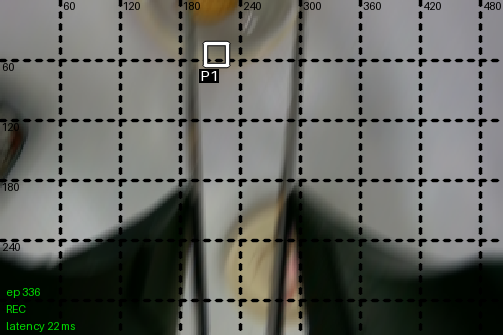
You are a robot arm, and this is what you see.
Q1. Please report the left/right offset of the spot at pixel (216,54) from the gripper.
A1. Left 1.5 cm.

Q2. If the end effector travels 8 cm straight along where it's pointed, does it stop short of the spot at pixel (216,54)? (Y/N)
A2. Y.

